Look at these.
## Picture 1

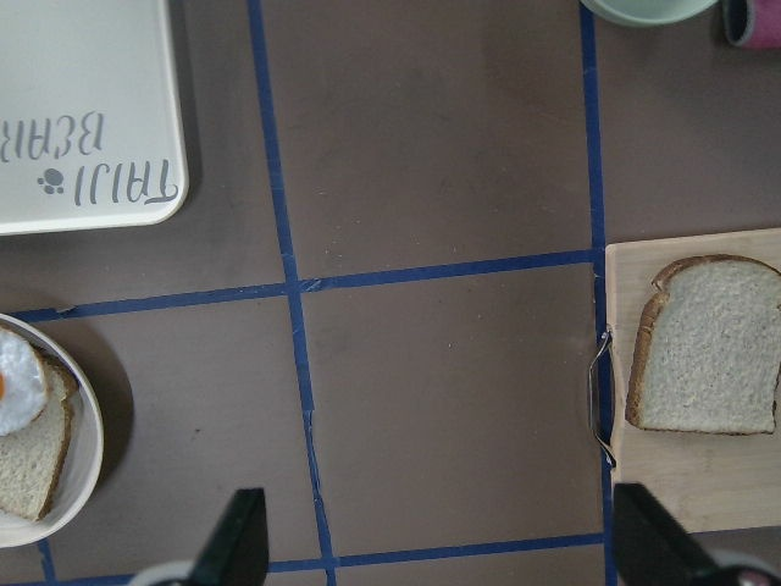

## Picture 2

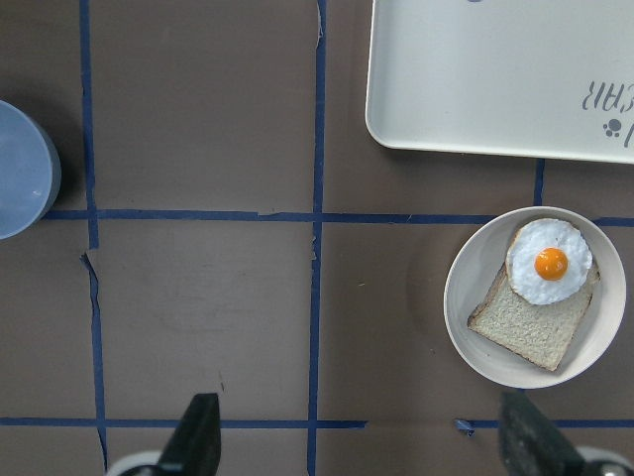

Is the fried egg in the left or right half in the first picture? left
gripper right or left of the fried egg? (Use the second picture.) left
